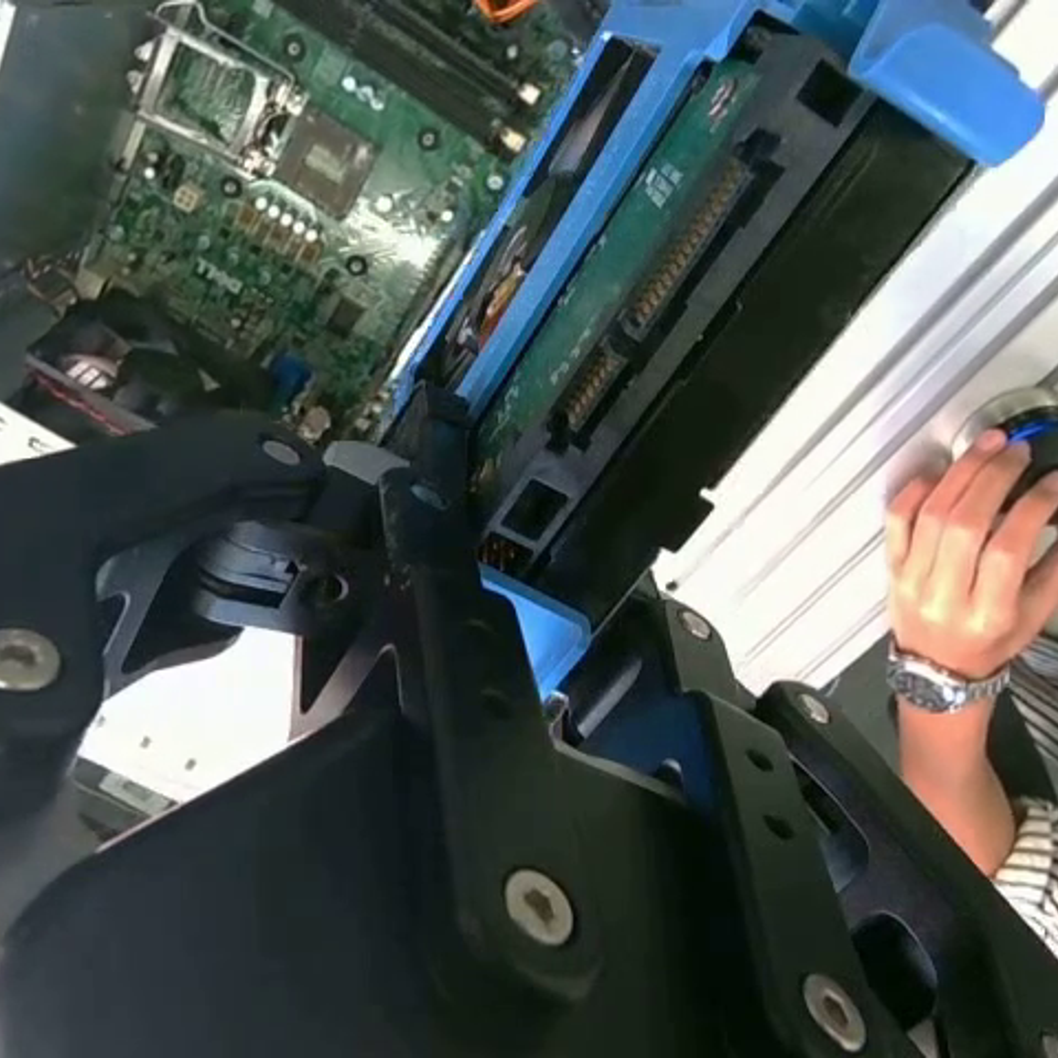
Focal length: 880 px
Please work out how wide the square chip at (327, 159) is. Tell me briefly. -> Just about 42 millimeters.
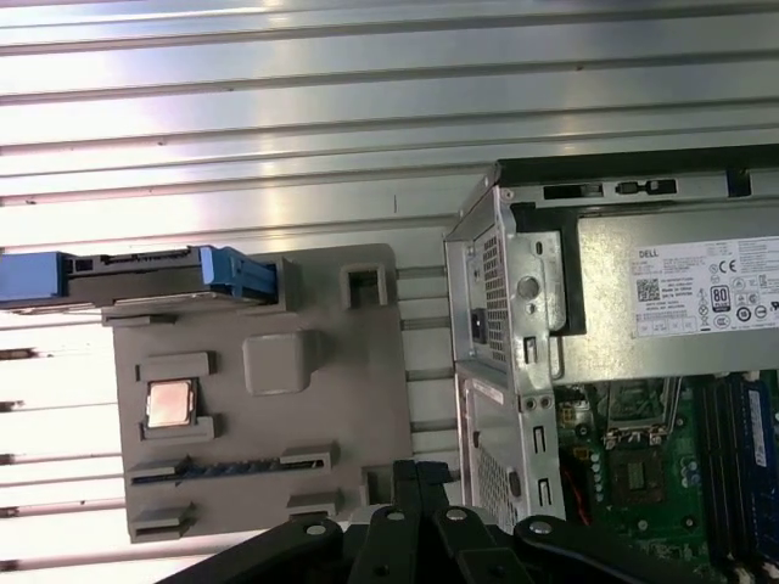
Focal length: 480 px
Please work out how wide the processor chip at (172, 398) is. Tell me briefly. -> Just about 34 millimeters.
